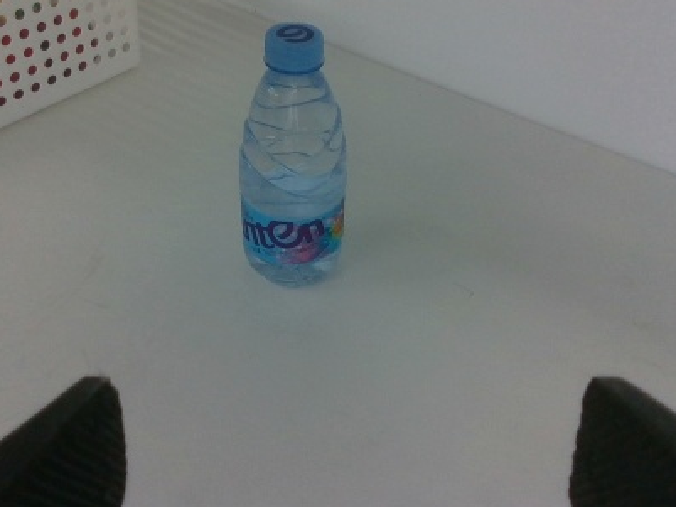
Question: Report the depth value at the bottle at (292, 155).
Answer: 43.0 cm

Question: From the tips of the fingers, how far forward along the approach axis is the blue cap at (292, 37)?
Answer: 31.1 cm

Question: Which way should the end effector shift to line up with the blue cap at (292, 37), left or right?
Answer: Left

